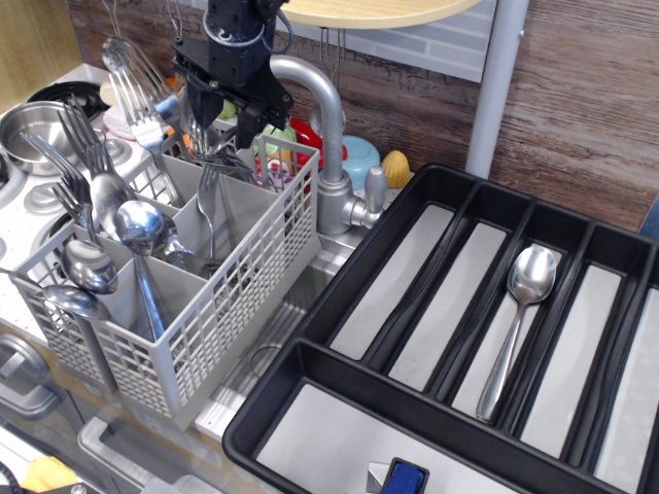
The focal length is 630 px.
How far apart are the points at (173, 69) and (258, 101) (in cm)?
7.6
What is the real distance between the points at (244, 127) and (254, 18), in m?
0.092
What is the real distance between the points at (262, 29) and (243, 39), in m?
0.018
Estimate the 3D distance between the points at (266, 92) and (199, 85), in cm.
5.4
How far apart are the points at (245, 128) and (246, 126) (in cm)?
0.3
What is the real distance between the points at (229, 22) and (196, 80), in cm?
7.5
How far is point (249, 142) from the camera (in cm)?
49.3
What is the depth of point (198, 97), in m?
0.477
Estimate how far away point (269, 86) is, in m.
0.457
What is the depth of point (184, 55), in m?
0.457
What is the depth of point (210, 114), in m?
0.509
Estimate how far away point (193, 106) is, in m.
0.491
